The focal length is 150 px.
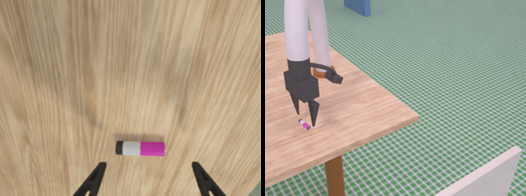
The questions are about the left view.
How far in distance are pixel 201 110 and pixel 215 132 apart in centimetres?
3.2

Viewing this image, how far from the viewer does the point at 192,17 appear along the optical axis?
0.107m

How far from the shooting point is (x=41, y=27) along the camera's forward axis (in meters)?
0.125

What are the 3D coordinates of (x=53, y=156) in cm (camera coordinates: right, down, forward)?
(-8.8, 6.9, 18.4)

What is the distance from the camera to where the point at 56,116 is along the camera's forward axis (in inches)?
6.24

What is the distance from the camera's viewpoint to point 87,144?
170 millimetres

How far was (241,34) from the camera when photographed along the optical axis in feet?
0.346

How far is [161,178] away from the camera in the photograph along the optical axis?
0.179 meters

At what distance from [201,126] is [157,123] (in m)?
0.045

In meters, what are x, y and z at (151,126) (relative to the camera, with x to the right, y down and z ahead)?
(0.022, 0.029, 0.149)

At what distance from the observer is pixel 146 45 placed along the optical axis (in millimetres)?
119

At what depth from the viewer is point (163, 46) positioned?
117 millimetres

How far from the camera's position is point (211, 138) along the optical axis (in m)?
0.146

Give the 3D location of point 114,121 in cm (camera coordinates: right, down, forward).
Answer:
(-1.5, 2.4, 15.2)
